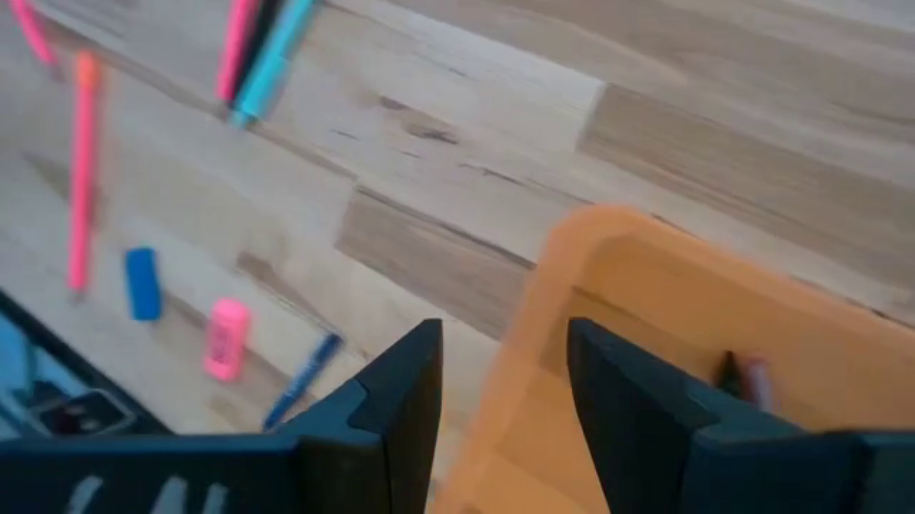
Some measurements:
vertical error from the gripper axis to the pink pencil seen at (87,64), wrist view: up: 7.0 centimetres
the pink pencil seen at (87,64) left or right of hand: left
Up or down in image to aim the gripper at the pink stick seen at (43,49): up
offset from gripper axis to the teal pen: left: 13.4 centimetres / up: 5.5 centimetres
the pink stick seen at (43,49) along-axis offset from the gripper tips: 27.7 centimetres
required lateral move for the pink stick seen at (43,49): left
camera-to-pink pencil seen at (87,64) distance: 32.2 centimetres
